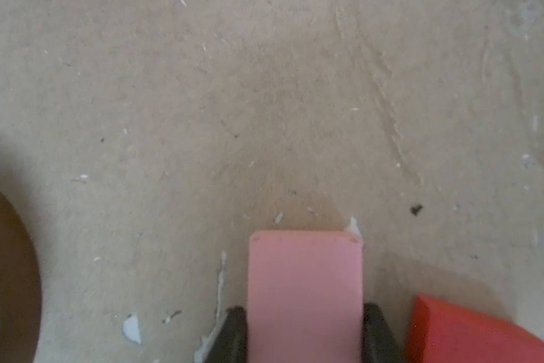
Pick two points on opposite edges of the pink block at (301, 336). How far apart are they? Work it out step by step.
Physical size: about 2.7 cm
Edges: (247, 336), (361, 336)
Size in the image = 361 - 247 = 114 px
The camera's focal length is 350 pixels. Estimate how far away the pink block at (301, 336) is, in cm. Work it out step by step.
Depth = focal length * physical size / size in the image = 350 * 2.7 / 114 = 8.3 cm
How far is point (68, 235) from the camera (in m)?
0.11
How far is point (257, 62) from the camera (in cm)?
11.5
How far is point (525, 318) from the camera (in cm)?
9.8
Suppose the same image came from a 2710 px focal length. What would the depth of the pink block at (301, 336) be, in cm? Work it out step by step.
Depth = focal length * physical size / size in the image = 2710 * 2.7 / 114 = 64.2 cm
